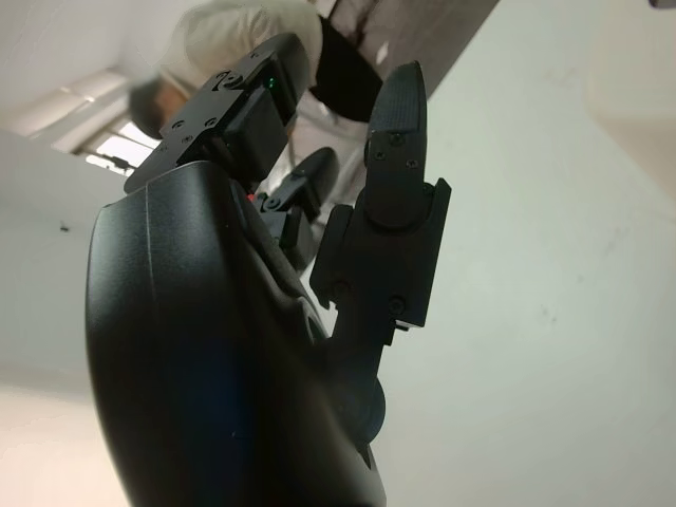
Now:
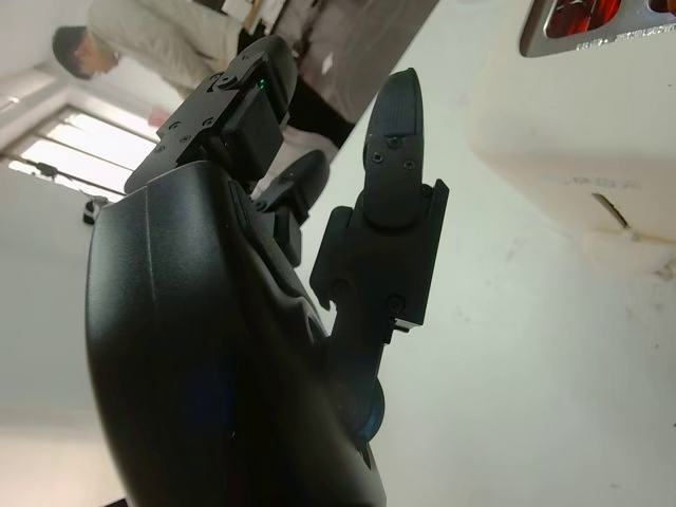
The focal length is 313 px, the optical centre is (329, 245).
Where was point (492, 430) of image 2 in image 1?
[581, 441]
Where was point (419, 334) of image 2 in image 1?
[493, 331]
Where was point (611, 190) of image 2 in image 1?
out of view
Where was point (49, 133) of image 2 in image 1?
[120, 130]
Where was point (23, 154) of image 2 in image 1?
[98, 149]
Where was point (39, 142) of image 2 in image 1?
[112, 138]
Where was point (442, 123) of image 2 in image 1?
[523, 101]
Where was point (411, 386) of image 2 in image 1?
[481, 386]
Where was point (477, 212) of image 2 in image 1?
[569, 199]
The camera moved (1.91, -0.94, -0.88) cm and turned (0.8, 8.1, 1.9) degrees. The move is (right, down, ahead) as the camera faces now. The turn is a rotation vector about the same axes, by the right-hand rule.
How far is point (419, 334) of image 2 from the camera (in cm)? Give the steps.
In image 1: (493, 331)
Lens distortion: small
Without the rotation = (493, 331) rotated by (-0.8, -8.1, -1.9) degrees = (443, 326)
Parallax in x = 443 - 419 = 24 px
Pixels from centre = 443 - 329 = 114 px
Depth = (focal length * move right - pixels from centre * move ahead) / parallax = (313 * 1.91 - 114 * (-0.88)) / 24 = (597.83 - (-100.32)) / 24 = 698.15 / 24 = 29.1 cm
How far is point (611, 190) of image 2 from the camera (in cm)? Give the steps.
In image 1: out of view, so can't triangulate
Depth ≈ 11.4 cm
